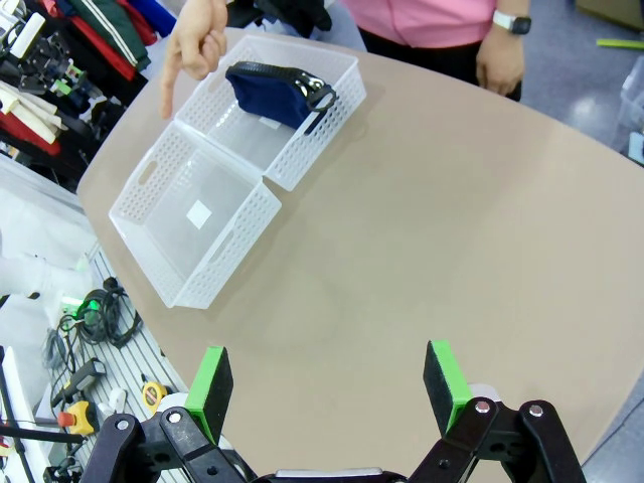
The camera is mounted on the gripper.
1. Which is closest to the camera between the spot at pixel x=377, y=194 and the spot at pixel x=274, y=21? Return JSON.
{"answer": "spot at pixel x=377, y=194"}
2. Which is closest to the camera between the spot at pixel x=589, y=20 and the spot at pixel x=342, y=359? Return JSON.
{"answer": "spot at pixel x=342, y=359"}
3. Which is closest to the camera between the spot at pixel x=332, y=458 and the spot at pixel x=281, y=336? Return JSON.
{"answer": "spot at pixel x=332, y=458"}
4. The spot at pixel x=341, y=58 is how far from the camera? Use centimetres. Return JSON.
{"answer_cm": 47.9}
